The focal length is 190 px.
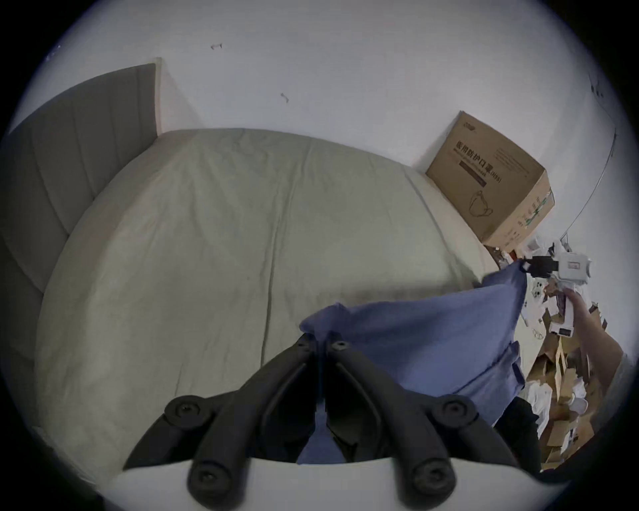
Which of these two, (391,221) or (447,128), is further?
(447,128)

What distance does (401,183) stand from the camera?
716mm

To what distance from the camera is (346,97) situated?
2.143 ft

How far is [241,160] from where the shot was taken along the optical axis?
489 mm

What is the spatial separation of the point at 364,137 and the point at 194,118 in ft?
2.739

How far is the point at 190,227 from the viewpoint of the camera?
30.1 cm

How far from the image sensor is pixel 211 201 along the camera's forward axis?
0.355 meters

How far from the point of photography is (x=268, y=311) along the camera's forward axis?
25.7cm

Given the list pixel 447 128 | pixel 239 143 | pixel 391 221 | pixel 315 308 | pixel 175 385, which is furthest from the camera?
pixel 447 128

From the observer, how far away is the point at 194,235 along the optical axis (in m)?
0.295

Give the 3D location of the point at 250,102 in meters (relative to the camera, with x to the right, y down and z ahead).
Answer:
(-0.302, -0.666, 0.607)

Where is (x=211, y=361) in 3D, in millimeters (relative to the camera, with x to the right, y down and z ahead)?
(-138, 133, 191)

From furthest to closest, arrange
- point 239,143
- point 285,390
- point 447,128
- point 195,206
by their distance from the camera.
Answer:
1. point 447,128
2. point 239,143
3. point 195,206
4. point 285,390

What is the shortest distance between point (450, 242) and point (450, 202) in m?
0.500

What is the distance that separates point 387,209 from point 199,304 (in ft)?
1.720

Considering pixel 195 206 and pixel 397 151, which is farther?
pixel 397 151

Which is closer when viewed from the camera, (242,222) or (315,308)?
(315,308)

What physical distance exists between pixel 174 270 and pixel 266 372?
0.274m

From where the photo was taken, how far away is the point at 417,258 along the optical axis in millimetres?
429

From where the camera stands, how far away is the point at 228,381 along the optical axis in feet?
0.599

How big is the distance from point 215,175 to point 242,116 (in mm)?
482

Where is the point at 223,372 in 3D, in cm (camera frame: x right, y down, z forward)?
(-12.1, 14.5, 18.7)

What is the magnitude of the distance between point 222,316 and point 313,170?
0.490 m
